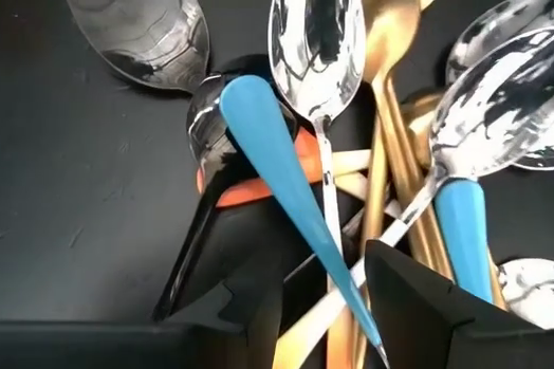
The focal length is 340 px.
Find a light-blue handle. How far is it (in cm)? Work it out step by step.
Position in the image: (459, 201)
Edge pixels: (445, 243), (486, 240)
Size in pixels = sqrt((486 - 445)^2 + (243 - 240)^2) = 41 px
Actual size: about 1.3 cm
Depth = focal length * actual size / size in pixels = 340 * 1.3 / 41 = 10.8 cm
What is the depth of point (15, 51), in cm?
11.2
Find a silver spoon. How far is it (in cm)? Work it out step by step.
Position in the image: (148, 33)
Edge pixels: (93, 46), (208, 46)
Size in pixels = 208 - 93 = 115 px
Actual size: about 3.8 cm
Depth = focal length * actual size / size in pixels = 340 * 3.8 / 115 = 11.2 cm
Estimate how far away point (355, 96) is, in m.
0.130
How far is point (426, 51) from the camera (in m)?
0.138
